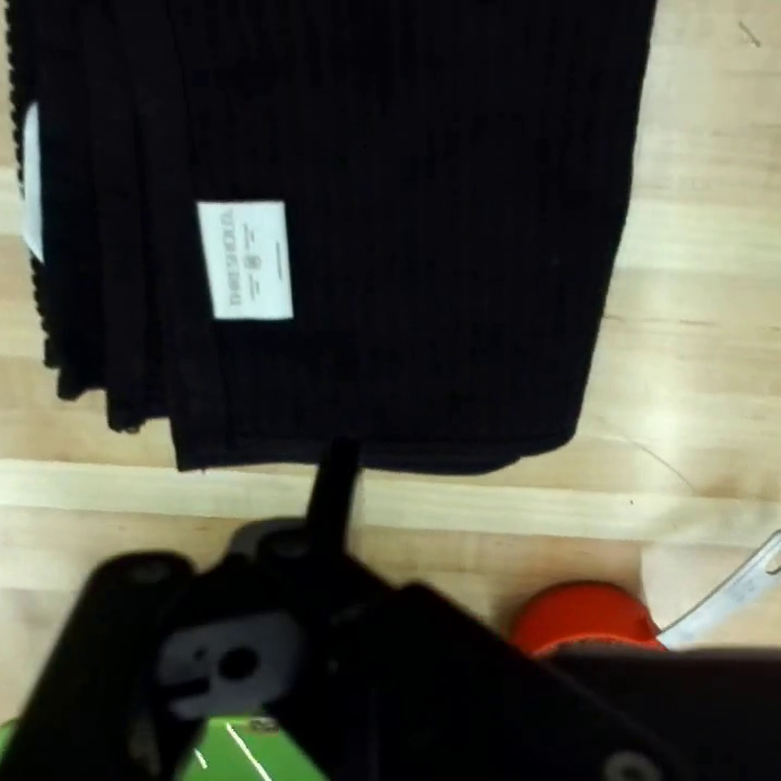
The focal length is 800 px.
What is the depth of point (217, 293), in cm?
27.5
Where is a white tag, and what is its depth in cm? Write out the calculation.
Location: (244, 223)
Opposite edges: (241, 202), (249, 319)
Apparent size = √((249 - 241)² + (319 - 202)²) = 117 px
Actual size ≈ 4.0 cm
Depth = focal length × actual size / apparent size = 800 × 4.0 / 117 = 27.4 cm
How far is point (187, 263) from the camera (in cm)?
27.2
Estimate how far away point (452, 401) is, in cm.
29.6
